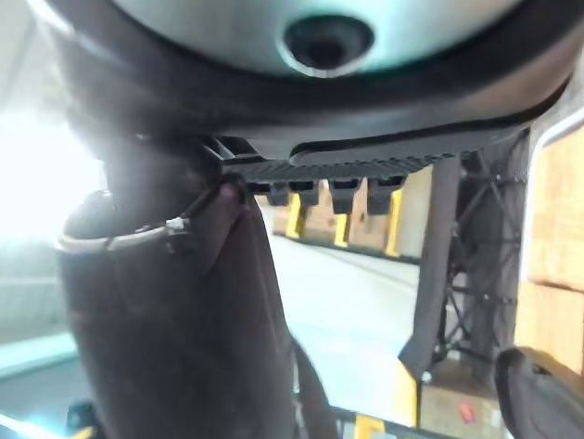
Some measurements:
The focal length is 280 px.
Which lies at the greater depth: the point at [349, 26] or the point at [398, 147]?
The point at [398, 147].
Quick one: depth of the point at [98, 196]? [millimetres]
58 mm.
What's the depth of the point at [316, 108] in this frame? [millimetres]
52 mm.
